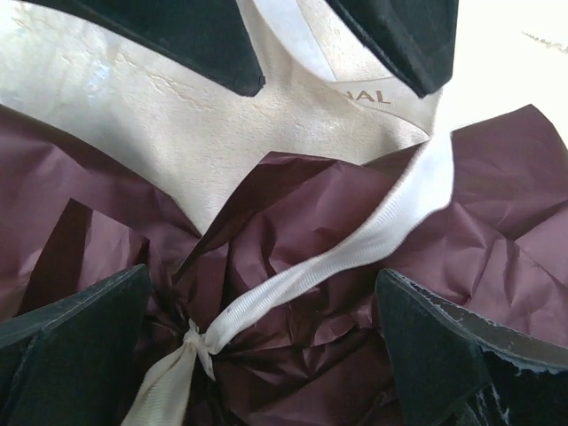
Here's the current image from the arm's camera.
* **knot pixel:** (197, 342)
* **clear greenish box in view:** no
